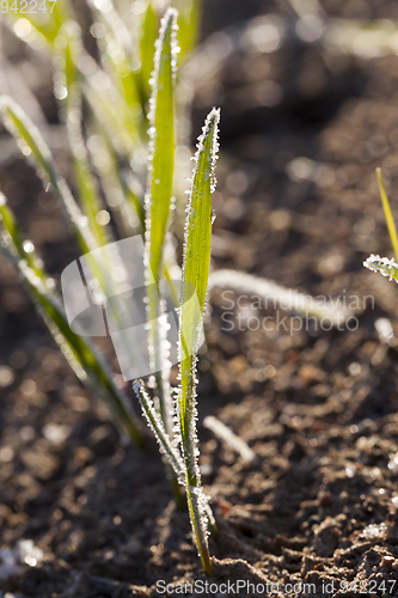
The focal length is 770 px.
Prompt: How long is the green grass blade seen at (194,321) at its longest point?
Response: 8.0 cm

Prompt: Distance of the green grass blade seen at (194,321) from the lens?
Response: 13.6 cm

